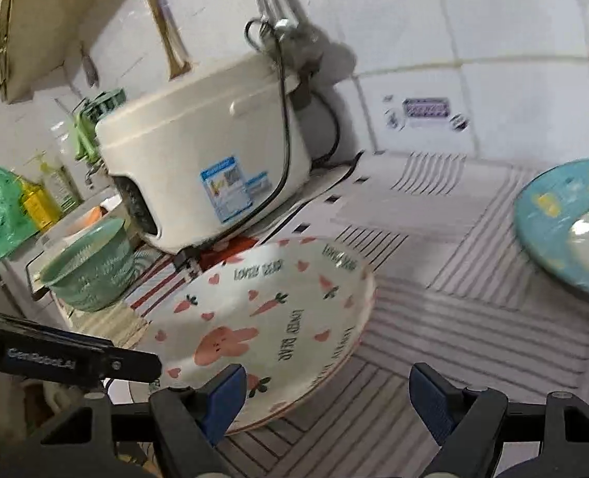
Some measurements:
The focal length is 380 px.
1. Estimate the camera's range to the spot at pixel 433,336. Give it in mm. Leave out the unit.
225
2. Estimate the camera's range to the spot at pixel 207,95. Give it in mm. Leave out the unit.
395
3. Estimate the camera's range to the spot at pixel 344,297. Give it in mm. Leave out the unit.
277
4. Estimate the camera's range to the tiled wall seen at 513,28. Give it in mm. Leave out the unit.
305
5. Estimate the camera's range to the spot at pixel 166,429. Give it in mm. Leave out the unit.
71
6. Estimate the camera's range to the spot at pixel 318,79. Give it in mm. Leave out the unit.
526
